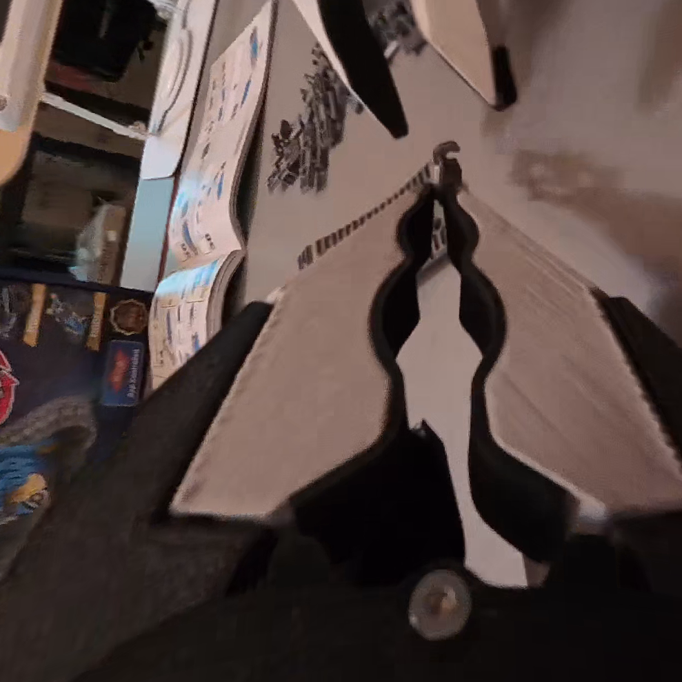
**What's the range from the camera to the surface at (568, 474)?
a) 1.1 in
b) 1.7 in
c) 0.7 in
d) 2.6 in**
d

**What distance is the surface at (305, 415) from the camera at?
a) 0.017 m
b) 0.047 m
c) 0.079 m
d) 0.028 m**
c

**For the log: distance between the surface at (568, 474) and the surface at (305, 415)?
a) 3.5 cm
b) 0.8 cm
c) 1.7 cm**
a

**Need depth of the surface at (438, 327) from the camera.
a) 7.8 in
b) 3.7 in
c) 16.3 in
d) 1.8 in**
a

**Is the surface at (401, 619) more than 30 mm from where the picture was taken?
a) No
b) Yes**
b

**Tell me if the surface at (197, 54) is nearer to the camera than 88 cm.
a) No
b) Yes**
b

